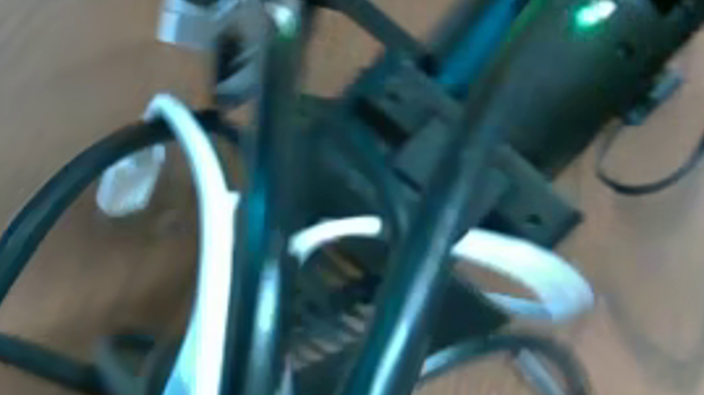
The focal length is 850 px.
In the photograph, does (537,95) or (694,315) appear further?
(694,315)

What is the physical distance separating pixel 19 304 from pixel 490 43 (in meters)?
0.284

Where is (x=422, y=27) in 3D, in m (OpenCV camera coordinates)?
(0.042, -0.107, 0.576)

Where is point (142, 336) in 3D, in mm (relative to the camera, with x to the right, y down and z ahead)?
(-100, 66, 395)

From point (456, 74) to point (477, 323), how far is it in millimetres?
68

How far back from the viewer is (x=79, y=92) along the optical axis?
0.528 metres

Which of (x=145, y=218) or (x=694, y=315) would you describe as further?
(x=145, y=218)

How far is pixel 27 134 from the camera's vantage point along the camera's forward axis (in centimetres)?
50.1

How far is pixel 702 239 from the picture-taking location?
0.453 metres

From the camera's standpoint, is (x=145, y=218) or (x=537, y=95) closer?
(x=537, y=95)

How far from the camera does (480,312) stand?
8.03 inches

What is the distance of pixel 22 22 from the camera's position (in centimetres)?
58.2

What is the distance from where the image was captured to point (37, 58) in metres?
0.553

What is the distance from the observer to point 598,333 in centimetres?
41.0

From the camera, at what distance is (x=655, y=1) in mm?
232

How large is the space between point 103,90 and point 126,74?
0.065 ft

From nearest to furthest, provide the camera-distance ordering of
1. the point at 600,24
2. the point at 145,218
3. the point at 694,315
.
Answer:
1. the point at 600,24
2. the point at 694,315
3. the point at 145,218

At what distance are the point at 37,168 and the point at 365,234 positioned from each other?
33.7cm

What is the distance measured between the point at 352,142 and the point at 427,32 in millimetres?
383

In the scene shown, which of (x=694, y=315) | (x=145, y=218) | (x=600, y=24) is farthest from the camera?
(x=145, y=218)

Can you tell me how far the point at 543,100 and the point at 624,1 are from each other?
30 mm

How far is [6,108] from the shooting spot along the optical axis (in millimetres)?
517

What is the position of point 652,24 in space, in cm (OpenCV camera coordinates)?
(7.3, -4.2, 23.0)
